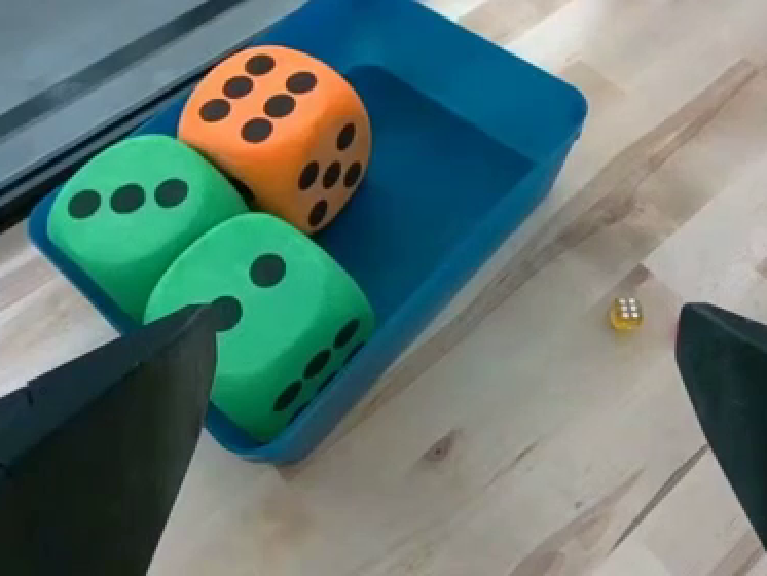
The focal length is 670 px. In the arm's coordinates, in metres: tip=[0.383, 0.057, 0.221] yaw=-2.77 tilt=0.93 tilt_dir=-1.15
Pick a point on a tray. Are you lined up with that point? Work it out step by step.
Tray: pixel (436, 165)
Spot straight below the gripper: (442, 534)
Offset right in the image ≈ 0.004 m
Offset up in the image ≈ 0.214 m
Image right, in the arm's axes = (cos(yaw), sin(yaw)) = (cos(-2.77), sin(-2.77)) = (-0.932, -0.363)
Image up, in the arm's axes = (-sin(yaw), cos(yaw)) = (0.363, -0.932)
Move = offset right · image right + offset up · image up = 0.004 · (-0.932, -0.363) + 0.214 · (0.363, -0.932) = (0.074, -0.201) m
New position = tip + move = (0.383, 0.057) + (0.074, -0.201) = (0.457, -0.144) m
Length of the move = √(0.074² + (-0.201)²) = 0.214 m
Lined up (within 0.02 m)? 0.214 ≥ 0.02, so no
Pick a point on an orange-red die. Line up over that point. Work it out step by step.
Orange-red die: pixel (276, 134)
Spot straight below the gripper: (442, 534)
Offset right in the image ≈ -0.078 m
Offset up in the image ≈ 0.173 m
Image right, in the arm's axes = (cos(yaw), sin(yaw)) = (cos(-2.77), sin(-2.77)) = (-0.932, -0.363)
Image up, in the arm's axes = (-sin(yaw), cos(yaw)) = (0.363, -0.932)
Move = offset right · image right + offset up · image up = -0.078 · (-0.932, -0.363) + 0.173 · (0.363, -0.932) = (0.135, -0.133) m
New position = tip + move = (0.383, 0.057) + (0.135, -0.133) = (0.518, -0.076) m
Length of the move = √(0.135² + (-0.133)²) = 0.190 m
Lined up before the move (within 0.02 m)? 0.190 ≥ 0.02, so no
